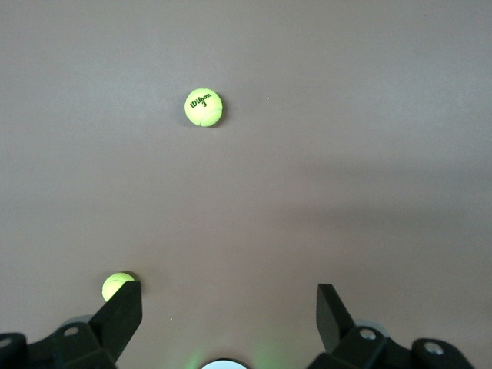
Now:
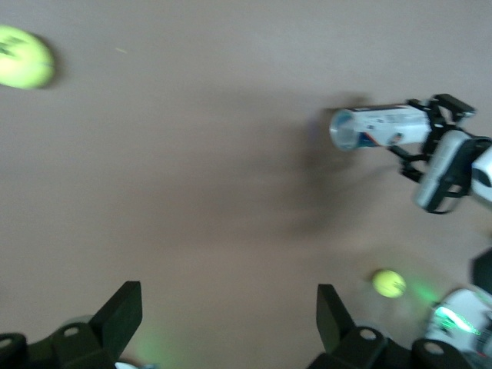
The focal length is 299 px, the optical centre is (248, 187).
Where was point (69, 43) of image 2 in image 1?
[234, 96]
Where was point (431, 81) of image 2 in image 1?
out of view
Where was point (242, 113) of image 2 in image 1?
[359, 142]
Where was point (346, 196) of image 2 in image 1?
[470, 226]
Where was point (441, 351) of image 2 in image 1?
on the gripper
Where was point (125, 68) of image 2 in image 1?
[269, 110]
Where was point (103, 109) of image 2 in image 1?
[250, 140]
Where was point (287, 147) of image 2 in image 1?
[402, 174]
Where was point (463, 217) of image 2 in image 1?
out of view
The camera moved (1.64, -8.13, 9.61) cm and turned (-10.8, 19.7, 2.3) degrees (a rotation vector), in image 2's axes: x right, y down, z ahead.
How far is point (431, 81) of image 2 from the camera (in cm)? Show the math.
Same point in image 1: out of view, so can't triangulate
Estimated depth ~ 61.6 cm
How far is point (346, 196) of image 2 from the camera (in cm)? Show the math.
Same point in image 1: (470, 226)
Lens distortion: small
Without the rotation = (470, 226) rotated by (10.8, -19.7, -2.3) degrees = (338, 162)
Shift in y = 162 - 196 = -34 px
Pixels from centre = 162 - 187 = -25 px
Depth = (focal length * move down - pixels from centre * move ahead) / shift = (299 * (-8.13) - (-25) * 9.61) / (-34) = (-2430.87 - (-240.25)) / (-34) = -2190.62 / (-34) = 64.4 cm
